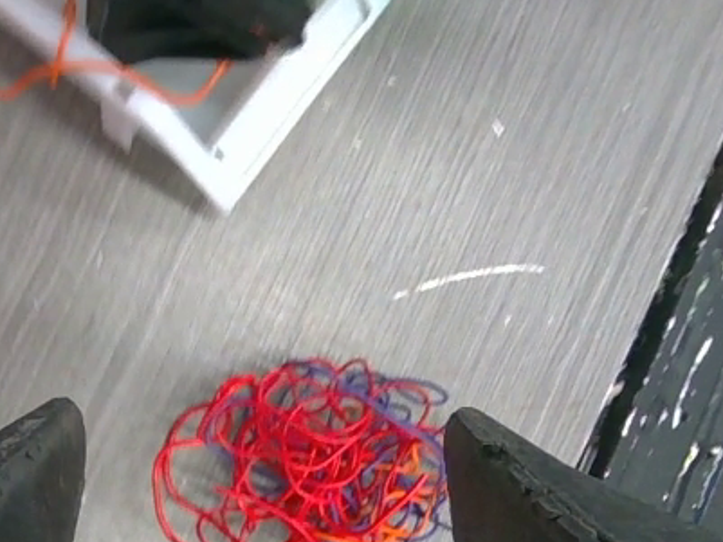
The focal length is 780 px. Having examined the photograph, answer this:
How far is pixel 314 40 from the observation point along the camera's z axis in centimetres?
32.3

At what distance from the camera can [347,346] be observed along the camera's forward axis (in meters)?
0.368

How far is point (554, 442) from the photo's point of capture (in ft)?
1.310

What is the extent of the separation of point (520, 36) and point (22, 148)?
0.792ft

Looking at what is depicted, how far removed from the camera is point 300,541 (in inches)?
12.95

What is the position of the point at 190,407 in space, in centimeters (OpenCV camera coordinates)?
(-7.8, 6.2, 34.4)

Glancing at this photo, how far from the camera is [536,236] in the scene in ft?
1.310

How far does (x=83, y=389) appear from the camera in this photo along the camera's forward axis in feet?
1.082

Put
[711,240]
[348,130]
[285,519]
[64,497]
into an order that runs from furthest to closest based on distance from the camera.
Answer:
[711,240] > [348,130] > [285,519] > [64,497]

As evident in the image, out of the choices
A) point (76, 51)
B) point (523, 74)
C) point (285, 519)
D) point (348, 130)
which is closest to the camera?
point (76, 51)

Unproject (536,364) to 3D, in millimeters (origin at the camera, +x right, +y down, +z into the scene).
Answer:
(86, 47, 398)

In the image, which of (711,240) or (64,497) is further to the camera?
(711,240)

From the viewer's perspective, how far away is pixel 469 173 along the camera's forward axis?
389mm

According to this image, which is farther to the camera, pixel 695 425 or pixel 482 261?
pixel 695 425

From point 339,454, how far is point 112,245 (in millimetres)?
134

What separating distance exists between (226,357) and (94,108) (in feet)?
0.408

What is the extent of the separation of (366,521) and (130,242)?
0.158 meters

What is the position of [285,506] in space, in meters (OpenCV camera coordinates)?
(-0.032, 0.100, 0.324)

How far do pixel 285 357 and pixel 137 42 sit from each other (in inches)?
5.95

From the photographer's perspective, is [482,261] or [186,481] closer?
[186,481]

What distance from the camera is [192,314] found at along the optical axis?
13.60 inches

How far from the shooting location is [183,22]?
277 millimetres

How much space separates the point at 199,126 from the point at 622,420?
0.850 ft
